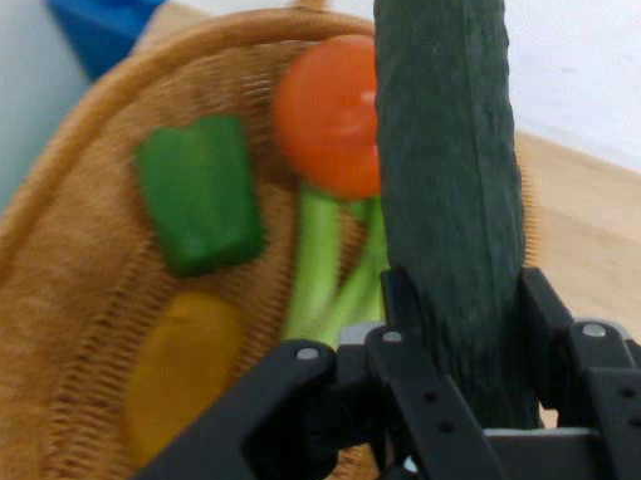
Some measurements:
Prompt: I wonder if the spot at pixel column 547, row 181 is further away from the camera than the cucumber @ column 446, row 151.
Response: yep

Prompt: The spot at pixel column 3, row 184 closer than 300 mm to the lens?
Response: nope

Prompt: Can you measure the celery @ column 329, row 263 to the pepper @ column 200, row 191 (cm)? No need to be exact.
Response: 9 cm

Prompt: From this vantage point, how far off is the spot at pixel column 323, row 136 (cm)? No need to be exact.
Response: 40 cm

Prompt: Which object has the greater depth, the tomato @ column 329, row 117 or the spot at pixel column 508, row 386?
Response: the tomato @ column 329, row 117

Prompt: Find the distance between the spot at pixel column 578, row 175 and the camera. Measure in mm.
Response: 487 mm

